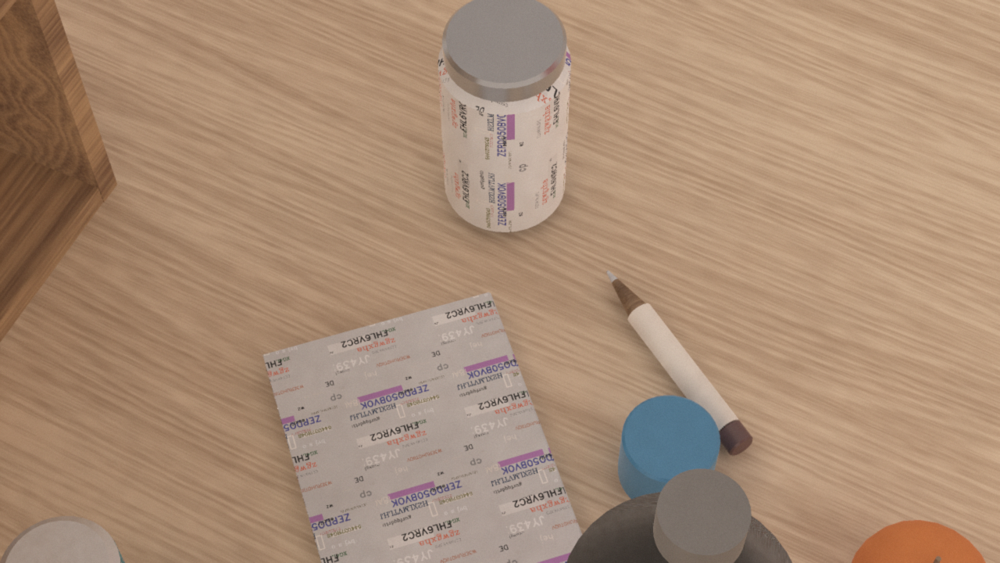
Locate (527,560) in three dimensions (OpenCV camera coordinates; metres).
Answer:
(0.014, 0.141, 0.831)

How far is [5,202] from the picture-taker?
3.112 ft

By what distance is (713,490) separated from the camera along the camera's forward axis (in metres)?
0.524

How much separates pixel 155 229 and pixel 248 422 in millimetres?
143

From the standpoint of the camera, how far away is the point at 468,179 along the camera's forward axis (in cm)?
91.4

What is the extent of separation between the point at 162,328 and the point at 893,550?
16.33 inches

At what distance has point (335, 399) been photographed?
881mm

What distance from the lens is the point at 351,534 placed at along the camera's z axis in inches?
33.02

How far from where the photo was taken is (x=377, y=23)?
104.0 centimetres

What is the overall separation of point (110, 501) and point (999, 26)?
0.616 m

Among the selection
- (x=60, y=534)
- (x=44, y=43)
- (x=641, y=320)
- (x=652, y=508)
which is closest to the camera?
(x=652, y=508)

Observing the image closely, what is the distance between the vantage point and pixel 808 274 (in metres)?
0.937

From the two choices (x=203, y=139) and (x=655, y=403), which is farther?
(x=203, y=139)

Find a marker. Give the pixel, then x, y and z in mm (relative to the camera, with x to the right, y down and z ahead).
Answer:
(682, 367), at (99, 47, 888)

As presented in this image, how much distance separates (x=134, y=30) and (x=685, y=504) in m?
0.636

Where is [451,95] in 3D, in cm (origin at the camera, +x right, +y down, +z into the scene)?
(-2.6, -9.8, 86.3)

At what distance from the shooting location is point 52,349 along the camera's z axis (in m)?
0.913

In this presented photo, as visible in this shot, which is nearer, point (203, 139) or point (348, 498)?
point (348, 498)
